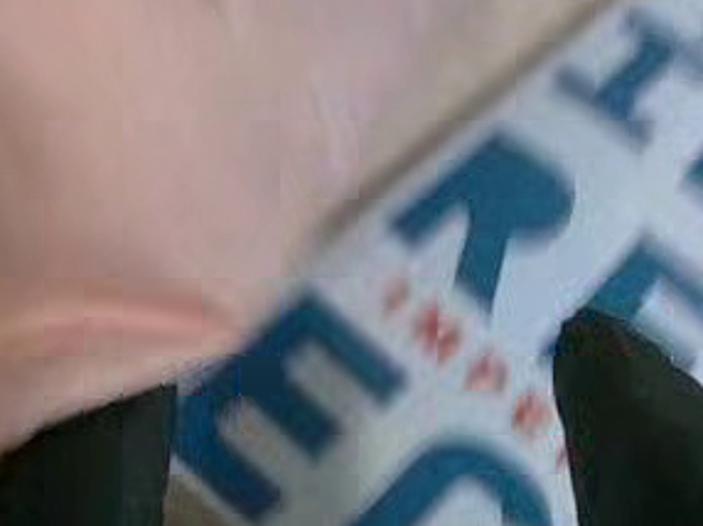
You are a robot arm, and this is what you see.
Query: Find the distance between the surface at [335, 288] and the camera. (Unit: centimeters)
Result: 14.8 cm
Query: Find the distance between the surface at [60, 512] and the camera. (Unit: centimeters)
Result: 6.9 cm
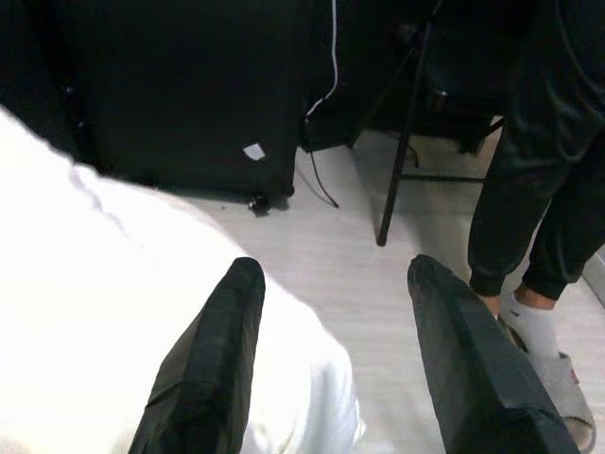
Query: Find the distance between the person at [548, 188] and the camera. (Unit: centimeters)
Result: 58.9 cm
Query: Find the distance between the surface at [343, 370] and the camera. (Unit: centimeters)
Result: 23.8 cm
